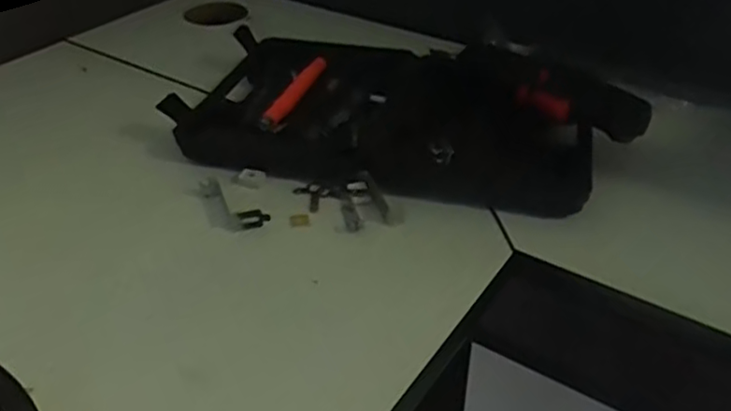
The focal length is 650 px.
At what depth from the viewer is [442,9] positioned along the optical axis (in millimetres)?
933

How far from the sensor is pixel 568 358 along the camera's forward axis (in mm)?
515

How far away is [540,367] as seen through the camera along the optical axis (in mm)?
547

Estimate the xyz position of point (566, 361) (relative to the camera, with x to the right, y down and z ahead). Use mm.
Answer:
(161, 124, 520)

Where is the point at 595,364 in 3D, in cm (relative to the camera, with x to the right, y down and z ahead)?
(17.7, 12.2, 49.9)

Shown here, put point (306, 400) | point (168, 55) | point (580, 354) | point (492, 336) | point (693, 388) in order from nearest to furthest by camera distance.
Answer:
1. point (306, 400)
2. point (693, 388)
3. point (580, 354)
4. point (492, 336)
5. point (168, 55)

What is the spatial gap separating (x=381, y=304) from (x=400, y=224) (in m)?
0.078

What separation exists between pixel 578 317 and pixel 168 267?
292mm

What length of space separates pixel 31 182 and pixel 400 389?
37.2 cm

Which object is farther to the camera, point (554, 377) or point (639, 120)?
point (554, 377)

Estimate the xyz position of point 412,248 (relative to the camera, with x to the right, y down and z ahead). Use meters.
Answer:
(0.034, 0.030, 0.464)

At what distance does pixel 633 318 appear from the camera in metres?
0.431

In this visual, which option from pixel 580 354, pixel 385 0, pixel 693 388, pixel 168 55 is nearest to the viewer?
pixel 693 388

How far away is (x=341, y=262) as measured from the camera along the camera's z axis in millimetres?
453

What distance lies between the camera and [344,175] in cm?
52.7

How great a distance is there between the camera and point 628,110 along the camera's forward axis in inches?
19.31

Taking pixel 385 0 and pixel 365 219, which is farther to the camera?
pixel 385 0

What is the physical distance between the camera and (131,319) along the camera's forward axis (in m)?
0.408

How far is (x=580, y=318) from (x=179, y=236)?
0.298 metres

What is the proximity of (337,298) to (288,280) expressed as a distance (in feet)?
0.120

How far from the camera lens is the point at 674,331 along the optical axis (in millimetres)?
413

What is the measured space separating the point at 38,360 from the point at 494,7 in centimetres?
67.0

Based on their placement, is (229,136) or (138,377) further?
(229,136)
